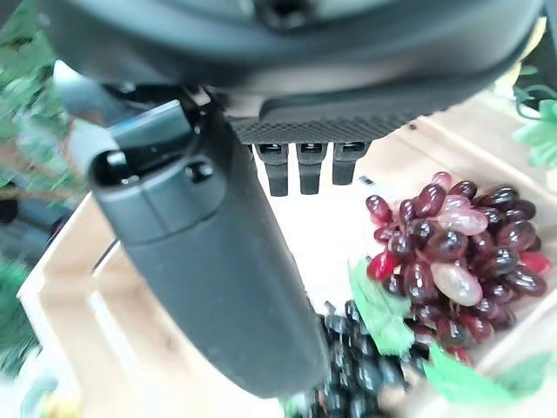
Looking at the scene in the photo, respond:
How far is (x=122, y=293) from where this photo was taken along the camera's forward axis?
311 mm

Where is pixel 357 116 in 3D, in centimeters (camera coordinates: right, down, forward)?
(1.9, -2.3, 6.0)

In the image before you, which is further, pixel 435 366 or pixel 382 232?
pixel 382 232

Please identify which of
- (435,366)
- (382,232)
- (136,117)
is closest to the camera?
(136,117)

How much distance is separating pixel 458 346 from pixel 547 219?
0.112 m

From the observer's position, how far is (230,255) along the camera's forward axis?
0.059 metres

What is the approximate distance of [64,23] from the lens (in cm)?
3.9

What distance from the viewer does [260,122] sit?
69mm

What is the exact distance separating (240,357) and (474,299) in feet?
0.558

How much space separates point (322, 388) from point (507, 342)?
0.138 metres

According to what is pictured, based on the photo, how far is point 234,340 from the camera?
0.069 metres

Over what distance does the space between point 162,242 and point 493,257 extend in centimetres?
21.3

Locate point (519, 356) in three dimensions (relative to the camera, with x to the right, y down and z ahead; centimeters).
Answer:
(15.6, 9.0, 16.3)

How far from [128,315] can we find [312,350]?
0.293 meters

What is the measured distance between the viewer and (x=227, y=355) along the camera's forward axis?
0.070 m

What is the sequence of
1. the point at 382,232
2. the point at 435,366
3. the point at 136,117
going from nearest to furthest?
1. the point at 136,117
2. the point at 435,366
3. the point at 382,232

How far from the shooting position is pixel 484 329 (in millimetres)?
171

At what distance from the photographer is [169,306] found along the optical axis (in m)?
0.062

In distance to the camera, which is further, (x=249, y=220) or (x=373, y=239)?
(x=373, y=239)

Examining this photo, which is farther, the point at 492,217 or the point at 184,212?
the point at 492,217

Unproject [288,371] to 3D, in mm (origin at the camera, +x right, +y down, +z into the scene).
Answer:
(4, 47, 78)

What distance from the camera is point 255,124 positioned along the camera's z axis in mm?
73

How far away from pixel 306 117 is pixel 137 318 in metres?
0.329
